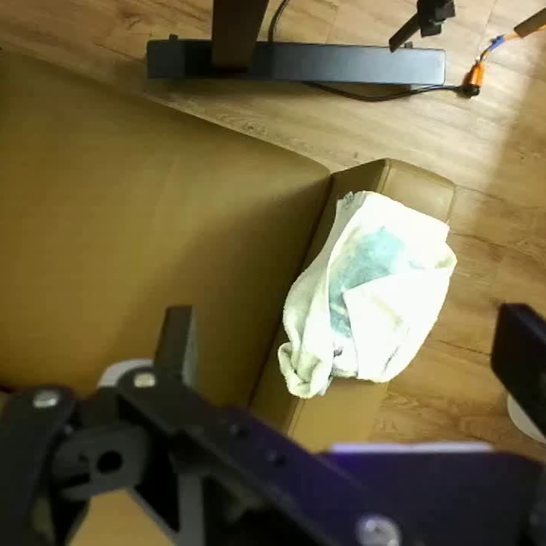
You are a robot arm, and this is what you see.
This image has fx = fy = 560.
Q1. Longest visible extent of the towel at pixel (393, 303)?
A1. 25.7 cm

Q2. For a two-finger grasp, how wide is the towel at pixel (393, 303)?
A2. 17.1 cm

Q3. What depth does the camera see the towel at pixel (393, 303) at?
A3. 64.8 cm

